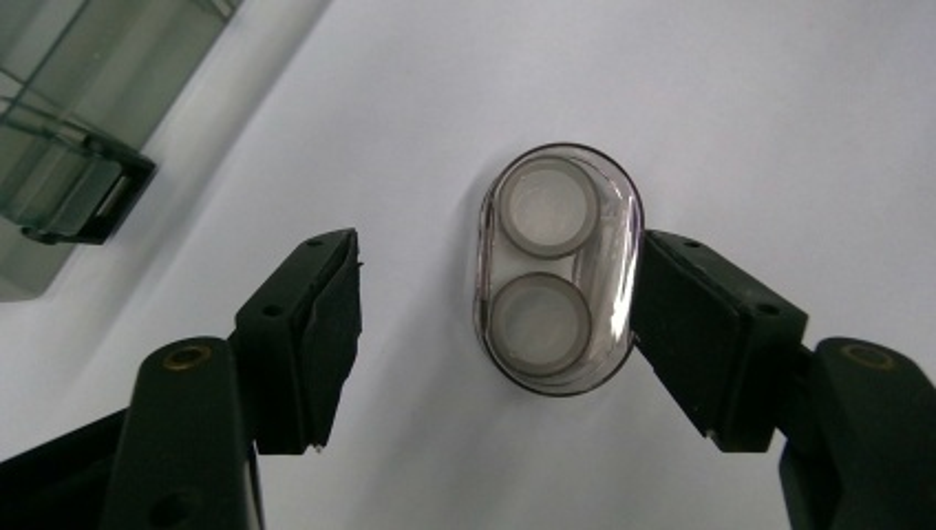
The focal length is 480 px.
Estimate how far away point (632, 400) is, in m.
0.140
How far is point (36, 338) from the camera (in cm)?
13.2
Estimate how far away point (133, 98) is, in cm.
11.9
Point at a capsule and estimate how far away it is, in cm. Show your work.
Location: (559, 283)
Edge pixels: (545, 394), (569, 143)
Span in pixels = √((569 - 545)² + (394 - 143)²) = 252 px
Actual span ≈ 6.4 cm
Depth = focal length × actual span / span in pixels = 480 × 6.4 / 252 = 12.2 cm
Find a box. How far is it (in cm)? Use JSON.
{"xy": [76, 188], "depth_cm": 10.9}
